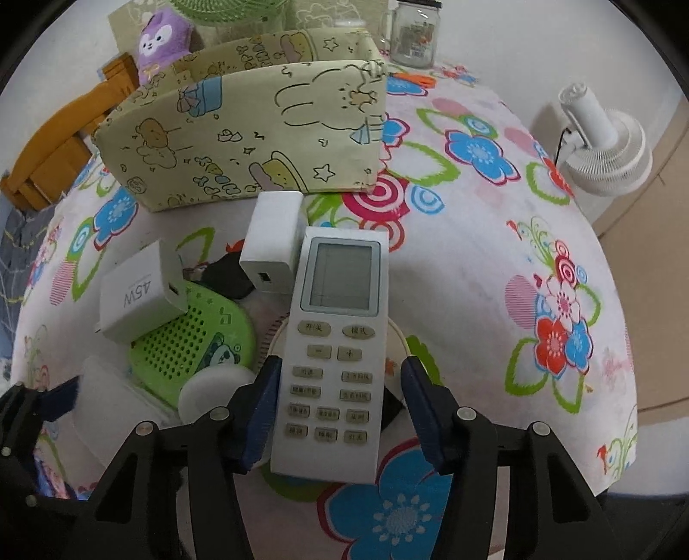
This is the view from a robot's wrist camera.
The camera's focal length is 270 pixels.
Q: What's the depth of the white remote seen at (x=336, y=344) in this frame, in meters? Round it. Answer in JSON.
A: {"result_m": 0.11}
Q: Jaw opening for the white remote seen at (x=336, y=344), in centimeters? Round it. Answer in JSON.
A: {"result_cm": 4}
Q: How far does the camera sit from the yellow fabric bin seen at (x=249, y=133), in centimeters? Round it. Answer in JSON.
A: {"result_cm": 12}
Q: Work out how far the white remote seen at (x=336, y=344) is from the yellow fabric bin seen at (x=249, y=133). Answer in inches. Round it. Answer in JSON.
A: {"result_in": 5}
